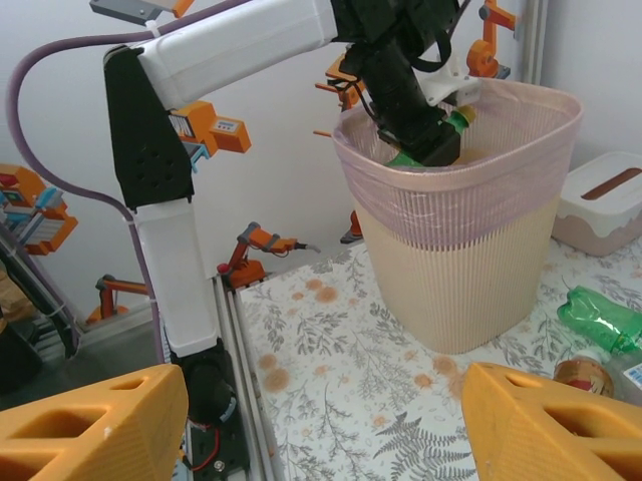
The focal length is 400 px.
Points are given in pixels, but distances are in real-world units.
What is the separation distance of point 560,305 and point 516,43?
0.532 m

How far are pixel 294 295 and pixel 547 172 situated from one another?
462mm

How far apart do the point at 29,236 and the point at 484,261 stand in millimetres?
707

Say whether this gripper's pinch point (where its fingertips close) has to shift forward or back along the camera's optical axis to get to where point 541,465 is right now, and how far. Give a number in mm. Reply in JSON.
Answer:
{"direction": "back", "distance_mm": 31}

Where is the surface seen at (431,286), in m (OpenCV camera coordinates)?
(0.134, 0.057, 0.484)

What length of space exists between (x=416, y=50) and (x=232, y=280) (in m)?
0.588

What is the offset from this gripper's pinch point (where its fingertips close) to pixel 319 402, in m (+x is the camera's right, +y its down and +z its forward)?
(-0.004, 0.190, 0.449)

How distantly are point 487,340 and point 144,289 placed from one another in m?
0.633

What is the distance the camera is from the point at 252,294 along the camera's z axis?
75.7cm

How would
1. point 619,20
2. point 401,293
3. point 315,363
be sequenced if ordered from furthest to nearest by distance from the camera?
point 619,20
point 315,363
point 401,293

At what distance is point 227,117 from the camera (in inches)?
26.56

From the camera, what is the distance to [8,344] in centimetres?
66.3

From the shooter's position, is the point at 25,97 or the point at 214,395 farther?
the point at 25,97

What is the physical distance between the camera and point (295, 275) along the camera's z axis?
2.540 ft

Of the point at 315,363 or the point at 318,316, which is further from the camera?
the point at 318,316

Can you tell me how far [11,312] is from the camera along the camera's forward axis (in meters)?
0.716

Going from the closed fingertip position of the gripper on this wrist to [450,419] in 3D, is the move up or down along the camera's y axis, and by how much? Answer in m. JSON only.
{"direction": "down", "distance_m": 0.187}

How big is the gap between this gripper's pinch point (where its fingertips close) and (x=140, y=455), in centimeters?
4.0

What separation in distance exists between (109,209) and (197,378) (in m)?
0.380

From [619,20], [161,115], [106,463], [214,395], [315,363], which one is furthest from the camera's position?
[619,20]

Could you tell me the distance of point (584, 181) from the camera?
0.667 m

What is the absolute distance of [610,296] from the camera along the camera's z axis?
57.3 centimetres

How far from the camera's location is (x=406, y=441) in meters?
0.474

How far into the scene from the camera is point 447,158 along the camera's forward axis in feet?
1.618

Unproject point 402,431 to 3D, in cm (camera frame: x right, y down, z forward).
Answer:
(10.0, 23.7, 48.5)

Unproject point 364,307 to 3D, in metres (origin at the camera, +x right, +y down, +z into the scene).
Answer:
(0.072, 0.114, 0.665)

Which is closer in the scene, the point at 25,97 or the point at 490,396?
the point at 490,396
